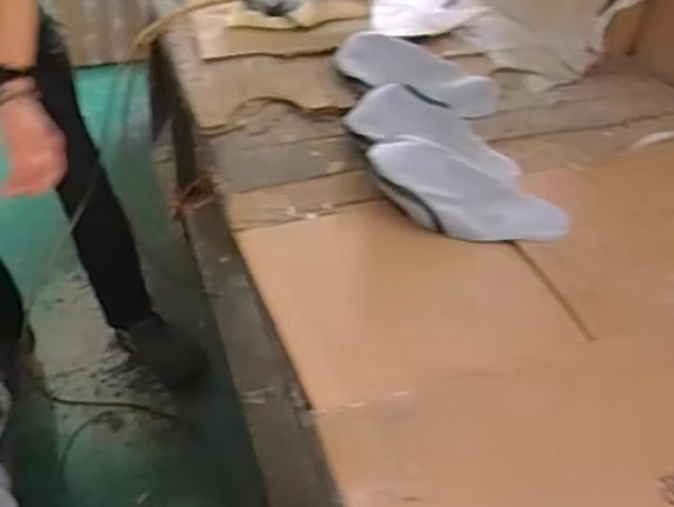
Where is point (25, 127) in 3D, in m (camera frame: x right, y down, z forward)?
(-0.459, -0.185, 1.050)

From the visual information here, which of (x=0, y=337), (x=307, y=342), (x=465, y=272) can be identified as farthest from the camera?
(x=0, y=337)

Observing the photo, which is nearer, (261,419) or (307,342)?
(307,342)

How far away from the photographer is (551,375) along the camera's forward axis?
0.836m

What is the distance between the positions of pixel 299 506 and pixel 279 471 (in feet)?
0.295

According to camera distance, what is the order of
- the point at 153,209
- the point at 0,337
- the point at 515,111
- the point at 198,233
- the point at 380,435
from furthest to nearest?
the point at 153,209 > the point at 198,233 > the point at 0,337 > the point at 515,111 > the point at 380,435

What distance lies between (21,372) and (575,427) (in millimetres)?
1325

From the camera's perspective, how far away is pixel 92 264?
5.367 feet

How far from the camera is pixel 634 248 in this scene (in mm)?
1015

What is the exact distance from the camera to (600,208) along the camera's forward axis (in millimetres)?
1106

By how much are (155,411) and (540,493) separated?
1.188 m

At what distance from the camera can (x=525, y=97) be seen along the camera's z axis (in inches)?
53.27

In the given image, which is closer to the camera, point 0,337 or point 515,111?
point 515,111

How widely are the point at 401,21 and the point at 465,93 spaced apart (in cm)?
36.2

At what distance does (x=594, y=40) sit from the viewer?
1.385 m

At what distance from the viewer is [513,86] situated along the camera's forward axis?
1.379 m

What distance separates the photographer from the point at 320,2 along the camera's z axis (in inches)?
56.50

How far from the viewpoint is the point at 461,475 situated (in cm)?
70.9

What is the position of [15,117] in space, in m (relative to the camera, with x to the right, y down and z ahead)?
(-0.472, -0.201, 1.047)

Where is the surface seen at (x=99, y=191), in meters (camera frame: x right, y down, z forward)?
(-0.518, -0.136, 1.552)

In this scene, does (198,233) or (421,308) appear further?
(198,233)

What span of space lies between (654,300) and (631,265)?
71mm

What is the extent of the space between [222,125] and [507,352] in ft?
2.064
